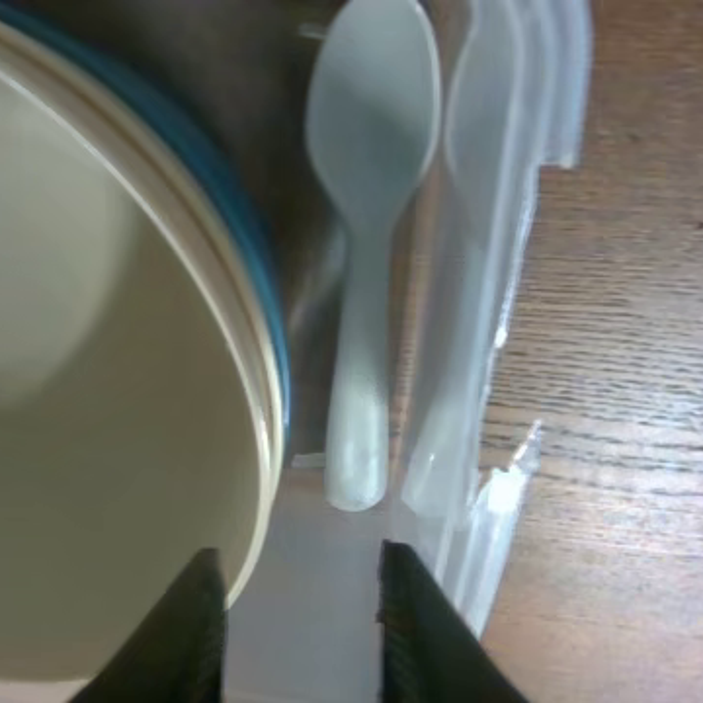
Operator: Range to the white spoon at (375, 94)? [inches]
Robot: 6.7 in
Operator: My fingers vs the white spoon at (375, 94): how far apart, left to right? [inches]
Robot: 0.9 in to the right
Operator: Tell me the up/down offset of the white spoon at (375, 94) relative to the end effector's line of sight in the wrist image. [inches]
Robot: 2.5 in up
